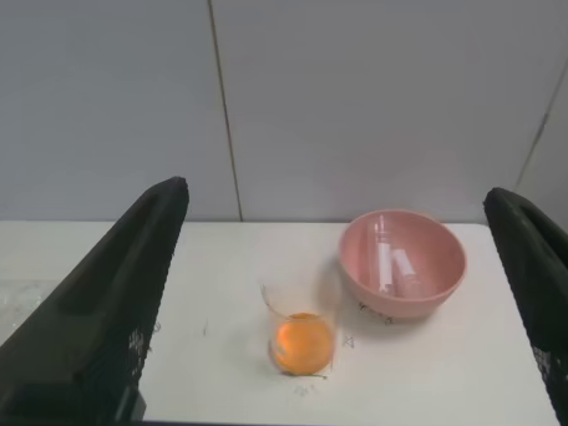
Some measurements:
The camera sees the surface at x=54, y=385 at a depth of 6.4 cm.
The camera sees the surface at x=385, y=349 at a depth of 45.8 cm.
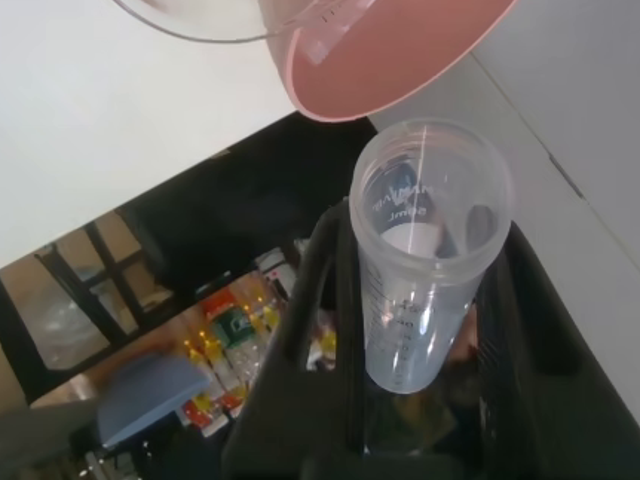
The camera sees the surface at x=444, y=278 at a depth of 9.2 cm.
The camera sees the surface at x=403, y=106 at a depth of 62.2 cm.
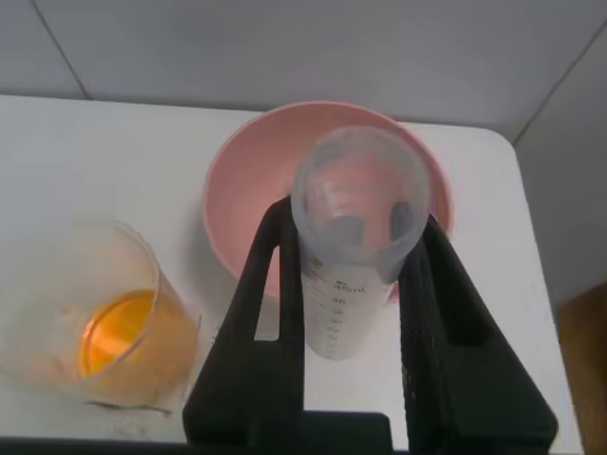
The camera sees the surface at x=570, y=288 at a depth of 79.3 cm.
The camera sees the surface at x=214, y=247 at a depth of 22.6 cm.
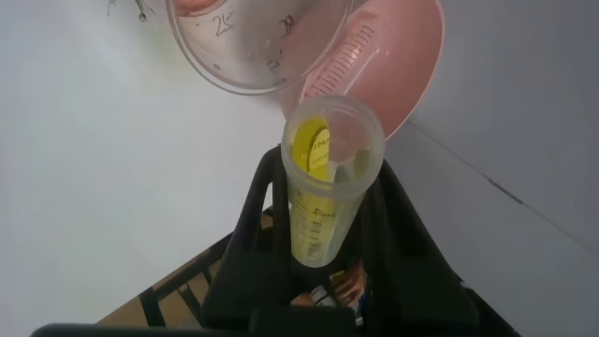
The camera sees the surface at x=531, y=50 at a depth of 25.3 cm.
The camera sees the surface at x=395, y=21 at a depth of 25.7 cm.
